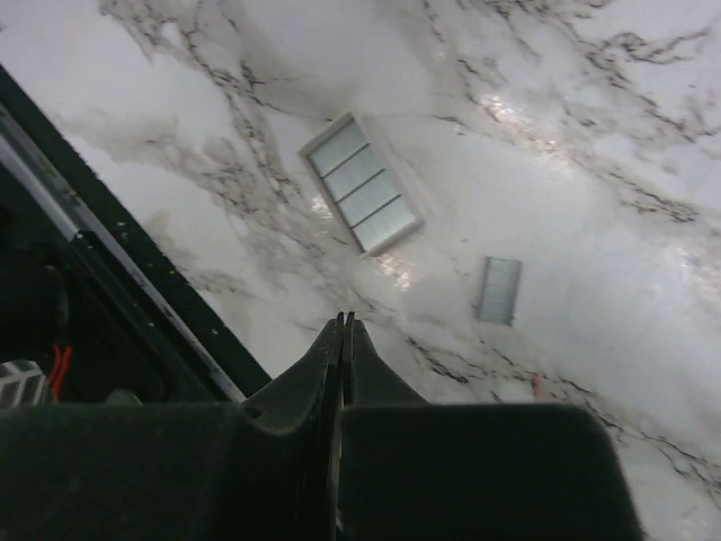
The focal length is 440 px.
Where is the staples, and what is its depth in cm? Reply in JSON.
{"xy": [499, 290], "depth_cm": 17.6}
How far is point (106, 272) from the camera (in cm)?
25.3
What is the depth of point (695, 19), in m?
0.146
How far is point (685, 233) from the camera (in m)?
0.152
